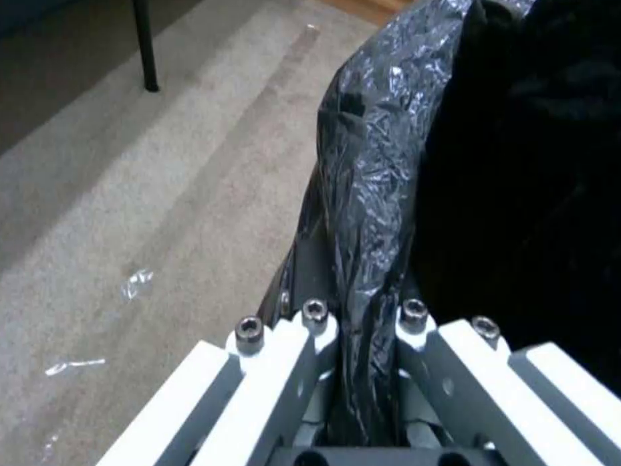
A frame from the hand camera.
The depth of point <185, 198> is 0.57 metres.
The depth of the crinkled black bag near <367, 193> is 0.11 metres.
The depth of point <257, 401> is 0.07 metres.
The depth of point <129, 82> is 0.71 metres.
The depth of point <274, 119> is 0.74 metres.
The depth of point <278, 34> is 0.97 metres.
